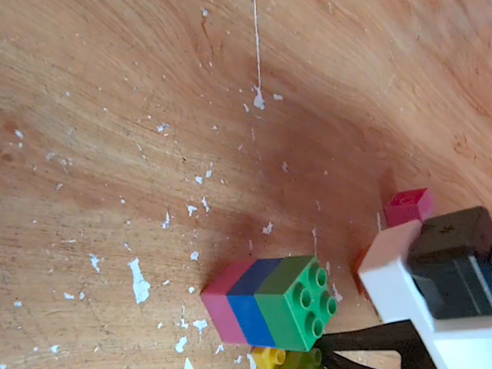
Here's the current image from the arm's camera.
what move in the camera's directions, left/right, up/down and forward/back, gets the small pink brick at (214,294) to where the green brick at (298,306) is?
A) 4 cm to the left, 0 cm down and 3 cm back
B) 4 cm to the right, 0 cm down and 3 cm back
B
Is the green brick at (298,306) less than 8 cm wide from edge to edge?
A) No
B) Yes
B
